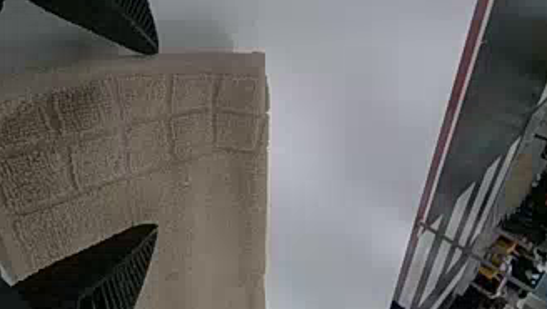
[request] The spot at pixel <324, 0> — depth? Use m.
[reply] 0.26m
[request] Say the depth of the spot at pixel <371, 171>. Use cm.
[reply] 44cm
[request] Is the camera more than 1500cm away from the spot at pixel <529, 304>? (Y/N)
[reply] N
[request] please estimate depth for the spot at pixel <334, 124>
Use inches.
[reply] 13in
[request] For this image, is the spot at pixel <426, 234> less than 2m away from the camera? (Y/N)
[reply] N
